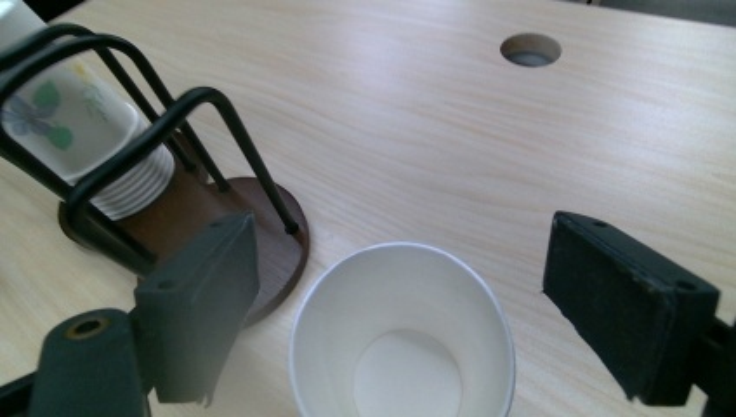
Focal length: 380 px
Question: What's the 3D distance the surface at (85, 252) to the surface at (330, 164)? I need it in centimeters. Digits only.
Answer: 17.8

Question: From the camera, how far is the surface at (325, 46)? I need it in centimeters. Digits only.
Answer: 35.9

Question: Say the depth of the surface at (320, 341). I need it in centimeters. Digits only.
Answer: 15.1

